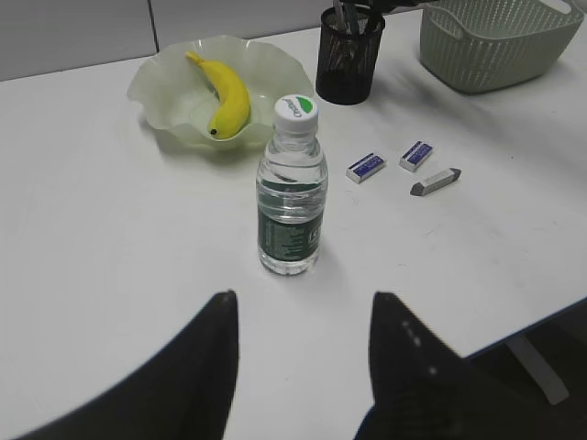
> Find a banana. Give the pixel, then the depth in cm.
column 227, row 94, 55.5cm
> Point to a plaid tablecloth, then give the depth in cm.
No plaid tablecloth in this image
